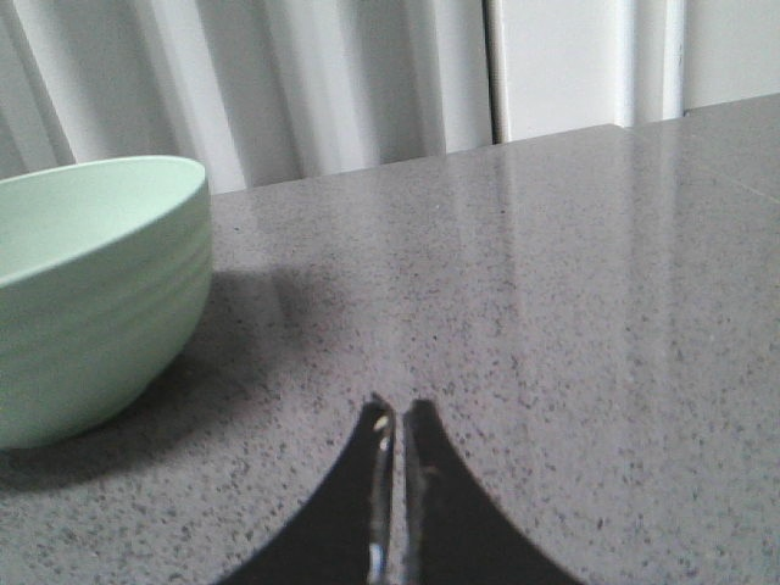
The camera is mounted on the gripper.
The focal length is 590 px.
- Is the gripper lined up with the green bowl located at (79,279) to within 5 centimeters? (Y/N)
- N
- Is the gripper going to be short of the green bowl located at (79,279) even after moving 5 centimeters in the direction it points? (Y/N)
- Y
